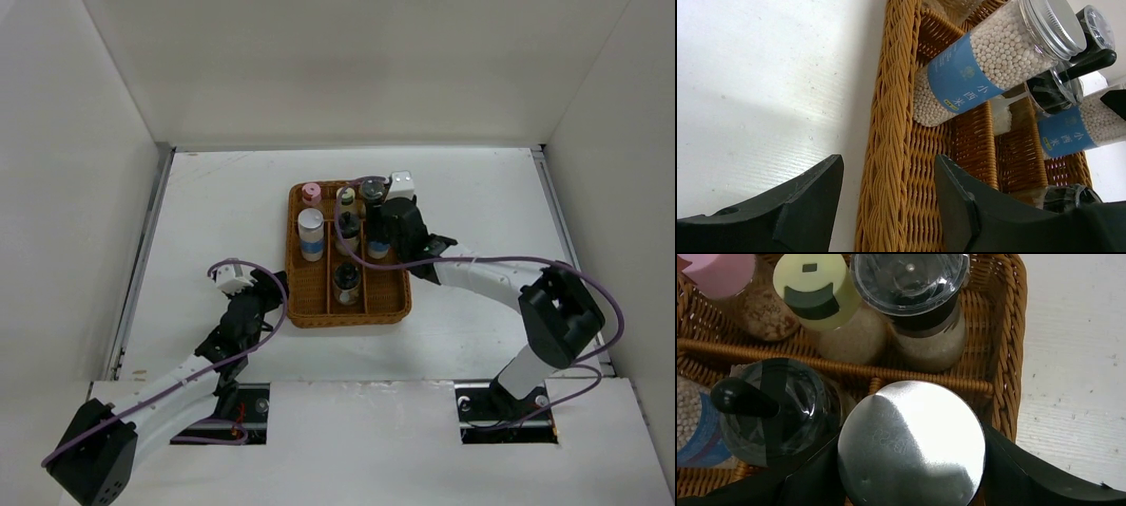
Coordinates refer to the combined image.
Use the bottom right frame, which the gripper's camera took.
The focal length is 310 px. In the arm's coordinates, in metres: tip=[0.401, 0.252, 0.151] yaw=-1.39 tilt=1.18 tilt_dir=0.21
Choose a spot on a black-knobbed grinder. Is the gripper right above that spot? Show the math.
Black-knobbed grinder: pixel (767, 409)
Spot straight below the gripper: (914, 431)
Offset right in the picture ≈ -0.074 m
Offset up in the picture ≈ 0.012 m
Picture right, in the arm's axes = (cos(yaw), sin(yaw)) = (cos(-1.39), sin(-1.39)) = (0.180, -0.984)
Picture up, in the arm's axes = (-sin(yaw), cos(yaw)) = (0.984, 0.180)
Move = offset right × picture right + offset up × picture up = -0.074 × (0.180, -0.984) + 0.012 × (0.984, 0.180) = (-0.002, 0.075) m
New position = tip + move = (0.401, 0.252) + (-0.002, 0.075) = (0.399, 0.327) m
Distance to move = √((-0.002)² + 0.075²) = 0.075 m
Lined up (within 0.02 m)? 0.075 ≥ 0.02, so no
